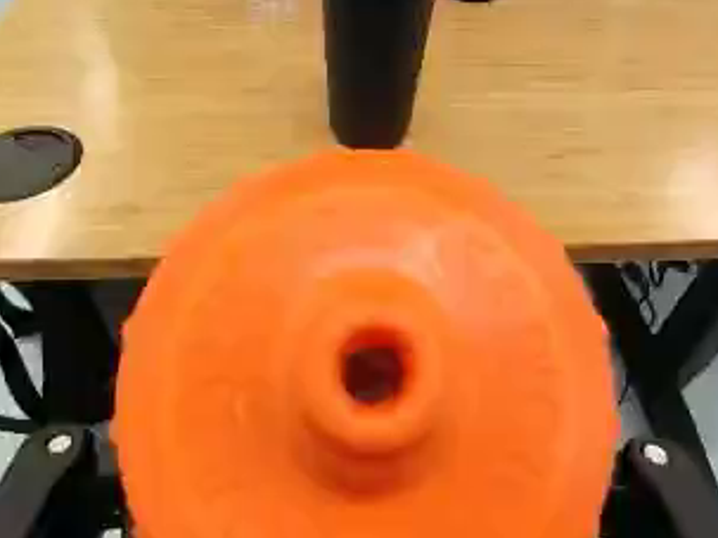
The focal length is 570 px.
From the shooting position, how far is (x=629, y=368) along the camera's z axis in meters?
1.114

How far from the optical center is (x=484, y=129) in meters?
0.499

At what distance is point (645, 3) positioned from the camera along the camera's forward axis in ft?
2.220

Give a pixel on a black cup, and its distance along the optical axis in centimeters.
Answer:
(380, 36), 38.5 centimeters

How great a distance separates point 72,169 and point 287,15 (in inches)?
11.88

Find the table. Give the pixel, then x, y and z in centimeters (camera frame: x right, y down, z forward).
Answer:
(648, 103), at (28.2, -16.3, 53.4)

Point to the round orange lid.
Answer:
[479,425]

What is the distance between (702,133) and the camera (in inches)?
19.87

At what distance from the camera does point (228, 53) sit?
57.1 centimetres

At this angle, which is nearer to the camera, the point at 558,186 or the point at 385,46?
the point at 385,46

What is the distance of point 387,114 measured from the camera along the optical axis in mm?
448

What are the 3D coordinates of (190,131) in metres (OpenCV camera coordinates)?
(-0.149, -0.122, 0.484)

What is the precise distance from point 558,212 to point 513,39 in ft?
0.905

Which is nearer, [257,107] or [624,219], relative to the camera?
[624,219]

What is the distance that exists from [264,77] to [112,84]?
14.6cm

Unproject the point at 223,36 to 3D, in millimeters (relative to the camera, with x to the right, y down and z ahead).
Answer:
(-151, -258, 594)

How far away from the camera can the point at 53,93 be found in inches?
20.17

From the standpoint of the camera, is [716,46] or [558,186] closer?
[558,186]

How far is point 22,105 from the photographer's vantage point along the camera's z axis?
0.498 metres

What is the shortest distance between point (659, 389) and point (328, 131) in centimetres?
84.3
